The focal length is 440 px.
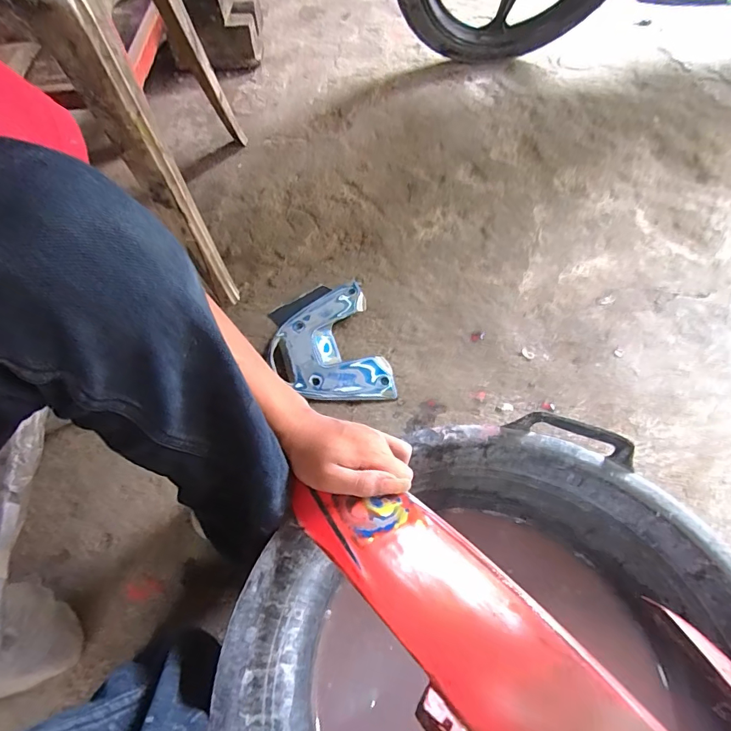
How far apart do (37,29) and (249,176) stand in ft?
1.602

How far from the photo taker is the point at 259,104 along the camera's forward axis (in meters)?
1.044

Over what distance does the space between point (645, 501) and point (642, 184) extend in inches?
31.51

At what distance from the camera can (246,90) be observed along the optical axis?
1074 millimetres

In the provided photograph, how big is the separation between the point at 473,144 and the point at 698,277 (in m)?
0.537

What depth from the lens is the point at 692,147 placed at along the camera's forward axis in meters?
0.959

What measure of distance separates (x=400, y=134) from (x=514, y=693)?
1.007m

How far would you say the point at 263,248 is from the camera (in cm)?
82.5

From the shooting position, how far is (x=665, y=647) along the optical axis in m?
0.447

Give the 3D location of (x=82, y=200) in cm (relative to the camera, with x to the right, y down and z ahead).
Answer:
(-11.4, -6.7, 17.6)

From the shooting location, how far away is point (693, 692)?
42.2cm

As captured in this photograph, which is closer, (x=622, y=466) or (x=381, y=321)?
(x=622, y=466)

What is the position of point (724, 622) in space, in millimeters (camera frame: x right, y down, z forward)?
(317, 228, 387)

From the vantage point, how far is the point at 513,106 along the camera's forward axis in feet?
3.454

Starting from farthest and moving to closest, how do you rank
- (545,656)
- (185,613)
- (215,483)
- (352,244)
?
1. (352,244)
2. (185,613)
3. (215,483)
4. (545,656)

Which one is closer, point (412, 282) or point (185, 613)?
point (185, 613)

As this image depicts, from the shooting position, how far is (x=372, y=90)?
106.5 cm

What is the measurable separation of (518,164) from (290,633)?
3.130 feet

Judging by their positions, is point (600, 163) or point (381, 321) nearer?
point (381, 321)

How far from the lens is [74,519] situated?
0.590 m

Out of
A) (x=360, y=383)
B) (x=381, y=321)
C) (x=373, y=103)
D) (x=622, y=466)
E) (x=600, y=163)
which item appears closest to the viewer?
(x=622, y=466)

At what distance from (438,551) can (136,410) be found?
0.781 feet

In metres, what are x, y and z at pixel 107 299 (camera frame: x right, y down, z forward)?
(-0.110, -0.028, 0.187)
